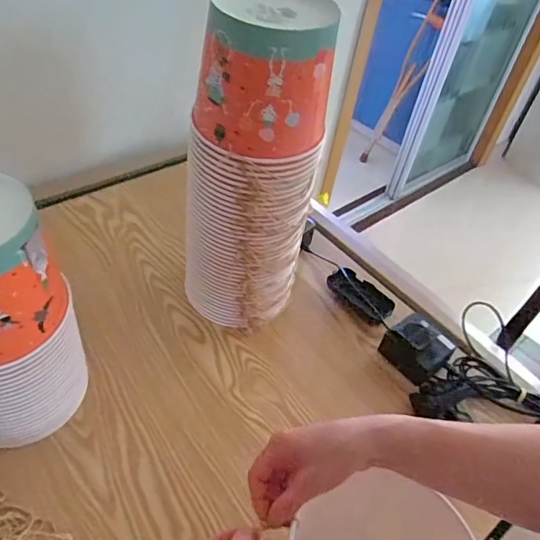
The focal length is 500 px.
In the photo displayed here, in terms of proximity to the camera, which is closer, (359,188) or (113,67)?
(113,67)

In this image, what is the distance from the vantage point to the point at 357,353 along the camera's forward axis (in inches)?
29.14

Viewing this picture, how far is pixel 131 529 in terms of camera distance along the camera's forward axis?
0.54 meters

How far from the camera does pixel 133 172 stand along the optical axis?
3.019ft

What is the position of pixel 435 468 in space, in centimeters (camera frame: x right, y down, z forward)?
(13.8, 16.6, 43.1)

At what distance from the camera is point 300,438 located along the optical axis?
0.45 metres

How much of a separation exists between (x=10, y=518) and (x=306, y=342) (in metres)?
0.43

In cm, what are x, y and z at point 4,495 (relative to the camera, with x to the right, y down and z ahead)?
(-28.9, 24.4, 53.2)

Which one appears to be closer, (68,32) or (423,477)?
(423,477)

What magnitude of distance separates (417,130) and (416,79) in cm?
23.5

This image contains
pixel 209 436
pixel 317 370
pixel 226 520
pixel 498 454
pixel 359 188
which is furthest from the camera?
pixel 359 188

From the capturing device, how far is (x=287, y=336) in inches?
29.35

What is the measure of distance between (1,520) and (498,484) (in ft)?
1.55

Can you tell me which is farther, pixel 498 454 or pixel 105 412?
pixel 105 412

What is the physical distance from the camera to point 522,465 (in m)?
0.42

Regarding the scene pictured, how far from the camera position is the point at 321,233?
0.90m

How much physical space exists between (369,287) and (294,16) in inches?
17.31

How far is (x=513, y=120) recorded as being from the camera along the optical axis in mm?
2456

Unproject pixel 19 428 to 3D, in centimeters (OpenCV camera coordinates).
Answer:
(-29.6, 18.6, 57.2)

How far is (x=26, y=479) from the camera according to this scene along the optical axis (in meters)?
0.55

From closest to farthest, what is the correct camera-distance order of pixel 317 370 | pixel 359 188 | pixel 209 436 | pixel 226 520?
pixel 226 520
pixel 209 436
pixel 317 370
pixel 359 188

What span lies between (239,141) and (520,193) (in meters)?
2.53

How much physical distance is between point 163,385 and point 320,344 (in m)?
0.24
